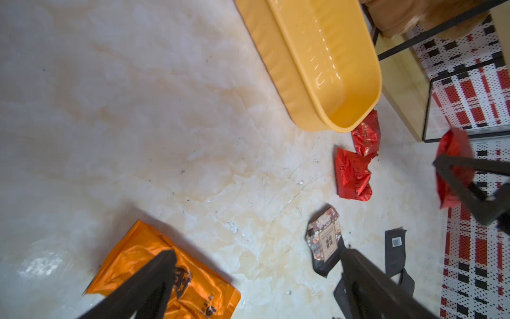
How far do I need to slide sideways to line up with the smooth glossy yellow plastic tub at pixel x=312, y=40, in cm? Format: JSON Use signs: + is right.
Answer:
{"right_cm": 9.1}
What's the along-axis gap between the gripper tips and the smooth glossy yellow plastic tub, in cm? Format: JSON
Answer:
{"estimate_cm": 28.3}
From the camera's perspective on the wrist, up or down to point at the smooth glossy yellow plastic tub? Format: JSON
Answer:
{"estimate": "up"}
